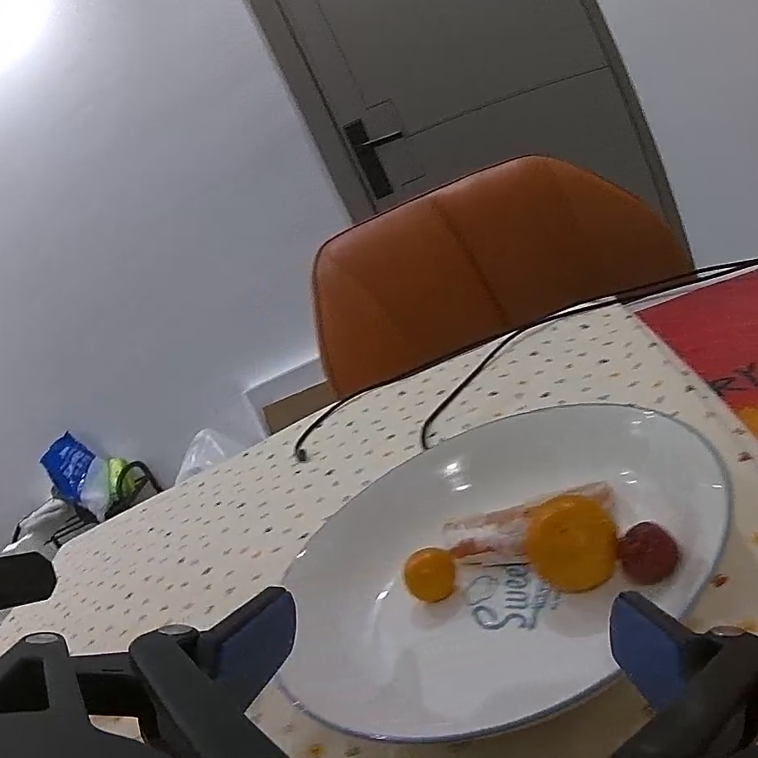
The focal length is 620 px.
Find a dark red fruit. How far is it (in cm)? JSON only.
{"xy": [650, 555], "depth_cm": 22.8}
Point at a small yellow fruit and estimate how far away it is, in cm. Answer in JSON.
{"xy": [429, 570], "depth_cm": 28.0}
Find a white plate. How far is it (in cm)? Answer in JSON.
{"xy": [379, 664], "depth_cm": 26.2}
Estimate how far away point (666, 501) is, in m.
0.258
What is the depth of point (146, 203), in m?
1.591
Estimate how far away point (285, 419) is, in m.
1.844
